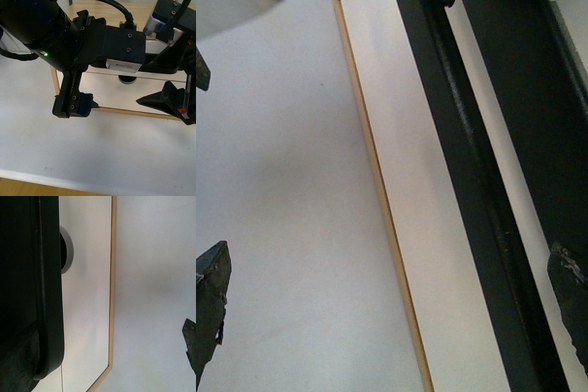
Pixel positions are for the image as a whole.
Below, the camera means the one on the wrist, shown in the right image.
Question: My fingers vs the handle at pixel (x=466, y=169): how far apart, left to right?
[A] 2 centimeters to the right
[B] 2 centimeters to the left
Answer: [A] 2 centimeters to the right

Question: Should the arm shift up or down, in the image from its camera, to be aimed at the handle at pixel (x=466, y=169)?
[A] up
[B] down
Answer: [A] up

